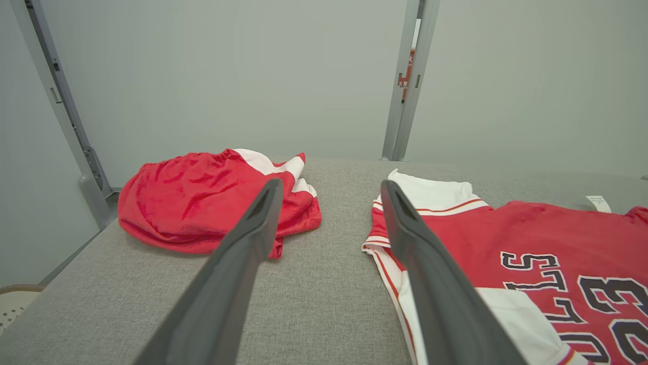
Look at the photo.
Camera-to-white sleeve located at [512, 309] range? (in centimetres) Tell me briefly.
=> Roughly 19.9 centimetres from the viewpoint.
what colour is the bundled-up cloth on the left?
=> red with some white
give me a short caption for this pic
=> clothes on a grey surface
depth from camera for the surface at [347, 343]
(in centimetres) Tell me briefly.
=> Looks like 19.4 centimetres.
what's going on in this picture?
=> two gripper fingers reach over a grey fabric-like surface with a crumpled garment on the left and a lettered jersey-style one laid out on the right.
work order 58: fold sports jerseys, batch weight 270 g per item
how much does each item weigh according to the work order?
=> 270 g
